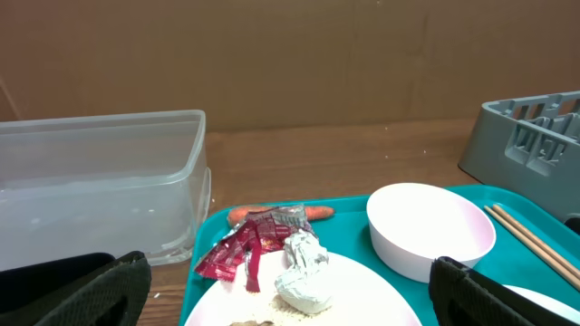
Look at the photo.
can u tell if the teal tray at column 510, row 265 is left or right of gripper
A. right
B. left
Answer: A
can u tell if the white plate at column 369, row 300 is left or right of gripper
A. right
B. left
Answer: A
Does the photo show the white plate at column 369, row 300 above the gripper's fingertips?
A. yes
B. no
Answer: B
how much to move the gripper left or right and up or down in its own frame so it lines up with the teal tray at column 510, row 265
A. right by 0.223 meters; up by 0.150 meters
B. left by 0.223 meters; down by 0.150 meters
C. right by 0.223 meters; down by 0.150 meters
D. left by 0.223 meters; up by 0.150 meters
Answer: C
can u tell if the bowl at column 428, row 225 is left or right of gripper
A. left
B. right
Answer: B
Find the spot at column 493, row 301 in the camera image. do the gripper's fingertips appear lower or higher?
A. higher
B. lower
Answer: A
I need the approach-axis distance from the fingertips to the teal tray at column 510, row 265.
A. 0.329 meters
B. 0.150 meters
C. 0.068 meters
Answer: B
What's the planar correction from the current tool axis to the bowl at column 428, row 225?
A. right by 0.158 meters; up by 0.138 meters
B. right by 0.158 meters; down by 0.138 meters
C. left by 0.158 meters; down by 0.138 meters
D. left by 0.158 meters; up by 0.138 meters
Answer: B
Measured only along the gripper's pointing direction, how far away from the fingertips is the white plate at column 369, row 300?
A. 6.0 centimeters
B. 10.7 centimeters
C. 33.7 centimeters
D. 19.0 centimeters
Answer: B
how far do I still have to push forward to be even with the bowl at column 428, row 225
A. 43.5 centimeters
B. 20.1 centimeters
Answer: B
